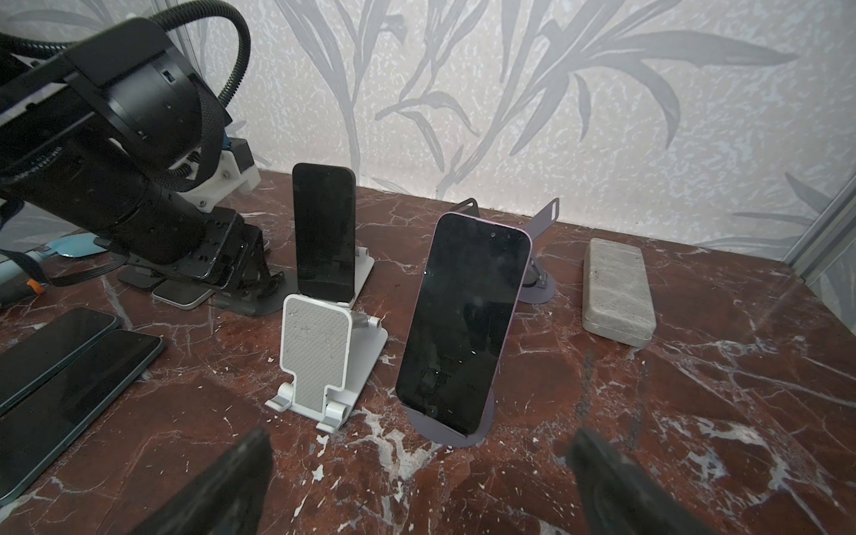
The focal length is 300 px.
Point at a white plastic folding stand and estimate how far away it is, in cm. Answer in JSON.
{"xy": [369, 345], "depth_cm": 32.3}
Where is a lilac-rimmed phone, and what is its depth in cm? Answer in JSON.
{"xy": [463, 324], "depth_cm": 22.0}
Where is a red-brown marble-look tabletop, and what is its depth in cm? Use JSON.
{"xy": [695, 393], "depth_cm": 29.6}
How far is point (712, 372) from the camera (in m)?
0.316
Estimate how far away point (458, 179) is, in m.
0.623
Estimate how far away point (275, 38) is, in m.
0.597
